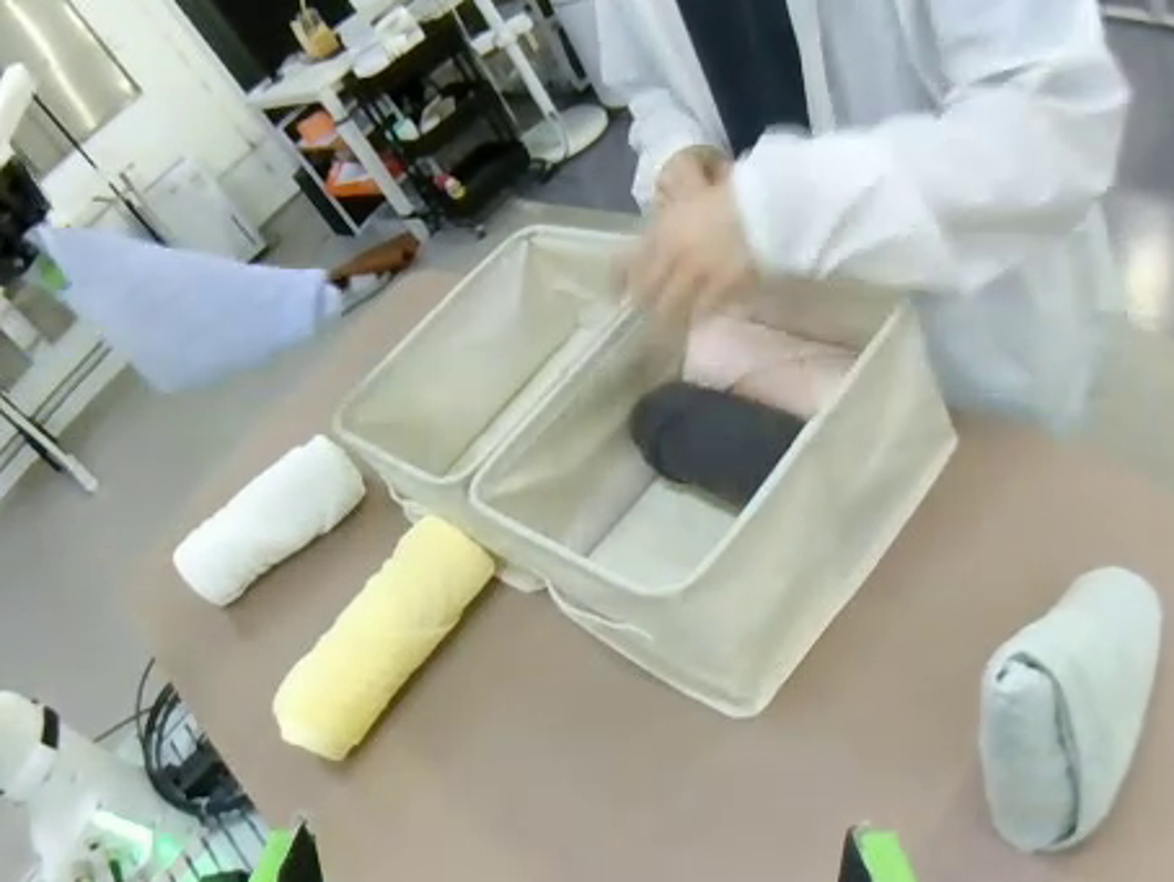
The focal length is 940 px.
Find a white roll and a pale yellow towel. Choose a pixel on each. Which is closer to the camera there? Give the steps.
White roll: at (311, 487), depth ~ 92.0 cm
Pale yellow towel: at (347, 681), depth ~ 72.8 cm
Compare the depths: 72.8 < 92.0
Answer: pale yellow towel
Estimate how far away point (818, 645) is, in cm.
61.7
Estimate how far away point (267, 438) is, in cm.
114.0
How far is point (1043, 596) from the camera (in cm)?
55.1
